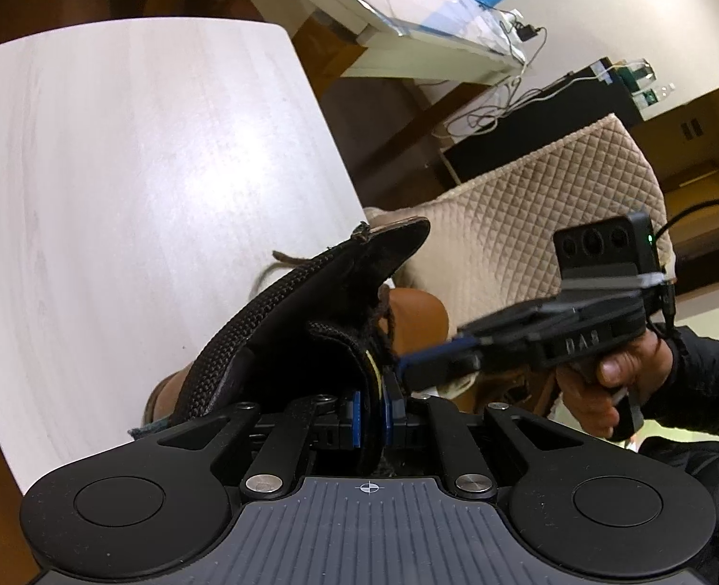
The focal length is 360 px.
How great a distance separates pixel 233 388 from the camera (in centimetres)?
10.6

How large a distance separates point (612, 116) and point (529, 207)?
1.161 feet

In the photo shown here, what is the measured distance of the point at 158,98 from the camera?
0.25 meters

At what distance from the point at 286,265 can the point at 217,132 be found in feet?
0.46

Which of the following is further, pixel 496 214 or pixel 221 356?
pixel 496 214

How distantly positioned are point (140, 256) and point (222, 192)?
8.8cm

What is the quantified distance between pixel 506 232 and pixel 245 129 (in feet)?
2.65

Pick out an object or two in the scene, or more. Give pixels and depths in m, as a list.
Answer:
- pale table (154, 171): 0.237 m
- quilted beige chair (534, 194): 0.844 m

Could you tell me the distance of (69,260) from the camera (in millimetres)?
184

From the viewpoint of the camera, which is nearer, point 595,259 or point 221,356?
point 221,356

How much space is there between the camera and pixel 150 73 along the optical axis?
246mm

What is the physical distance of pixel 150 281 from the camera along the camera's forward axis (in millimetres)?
221

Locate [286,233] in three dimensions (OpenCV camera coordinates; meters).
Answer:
(-0.063, -0.051, 0.300)

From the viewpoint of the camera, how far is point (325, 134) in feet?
1.18

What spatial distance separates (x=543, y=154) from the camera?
786 mm

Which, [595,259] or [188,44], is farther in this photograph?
[188,44]

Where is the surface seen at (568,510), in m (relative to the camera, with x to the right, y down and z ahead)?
(0.036, 0.038, 0.045)

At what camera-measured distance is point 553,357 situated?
16.4cm
